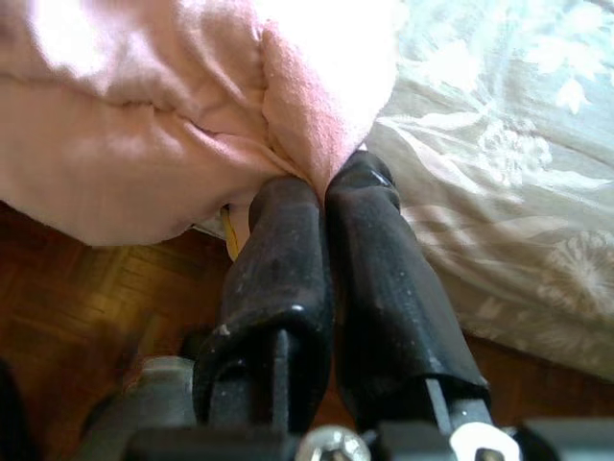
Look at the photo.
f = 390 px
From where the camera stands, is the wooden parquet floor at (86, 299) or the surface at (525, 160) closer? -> The surface at (525, 160) is nearer the lens.
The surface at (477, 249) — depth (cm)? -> Close to 32.1 cm.
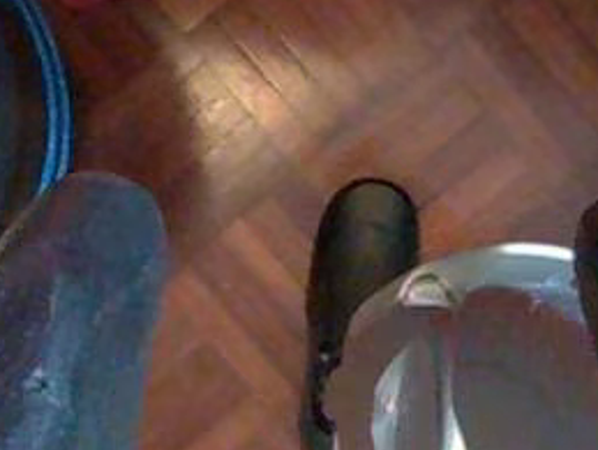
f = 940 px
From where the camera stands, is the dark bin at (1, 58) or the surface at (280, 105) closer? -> The dark bin at (1, 58) is nearer the lens.
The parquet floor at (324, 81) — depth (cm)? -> Close to 63.5 cm.
